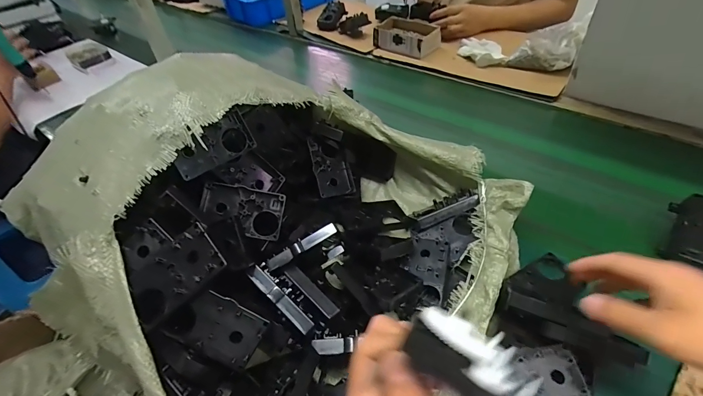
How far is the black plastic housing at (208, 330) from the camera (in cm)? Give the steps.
Edges: (179, 309), (255, 349)
Physical span ≈ 8.6 cm
Span in the image = √((255 - 179)² + (349 - 309)²) = 86 px
Focal length ≈ 340 px
Distance from the camera = focal length · physical span / span in the image = 340 · 8.6 / 86 = 34.0 cm
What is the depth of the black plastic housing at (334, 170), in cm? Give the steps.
Edges: (312, 136), (331, 197)
Physical span ≈ 10.2 cm
Span in the image = √((331 - 312)² + (197 - 136)²) = 64 px
Distance from the camera = focal length · physical span / span in the image = 340 · 10.2 / 64 = 54.2 cm
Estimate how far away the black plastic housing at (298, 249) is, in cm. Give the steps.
Edges: (267, 267), (334, 225)
Physical span ≈ 9.6 cm
Span in the image = √((334 - 267)² + (267 - 225)²) = 79 px
Distance from the camera = focal length · physical span / span in the image = 340 · 9.6 / 79 = 41.3 cm
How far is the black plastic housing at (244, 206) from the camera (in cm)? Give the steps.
Edges: (200, 201), (282, 219)
Physical span ≈ 10.8 cm
Span in the image = √((282 - 200)² + (219 - 201)²) = 84 px
Distance from the camera = focal length · physical span / span in the image = 340 · 10.8 / 84 = 43.7 cm
